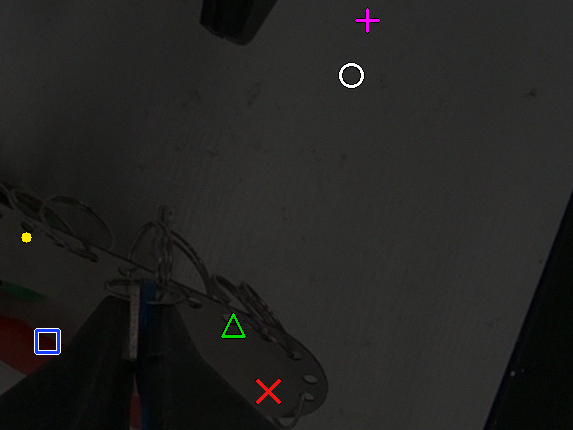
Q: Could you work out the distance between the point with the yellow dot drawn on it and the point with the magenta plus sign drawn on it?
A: 16.1 cm or so.
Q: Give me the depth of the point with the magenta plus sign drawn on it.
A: I'd say 27.1 cm.
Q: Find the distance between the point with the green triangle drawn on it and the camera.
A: Close to 16.6 cm.
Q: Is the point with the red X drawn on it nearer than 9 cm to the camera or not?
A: no
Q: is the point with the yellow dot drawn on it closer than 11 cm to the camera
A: no
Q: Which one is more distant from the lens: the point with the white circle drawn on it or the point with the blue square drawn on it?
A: The point with the white circle drawn on it is deeper.
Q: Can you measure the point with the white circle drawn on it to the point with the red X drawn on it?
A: Around 14.2 cm.
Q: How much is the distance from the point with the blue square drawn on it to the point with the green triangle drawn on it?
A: I get 8.9 cm.
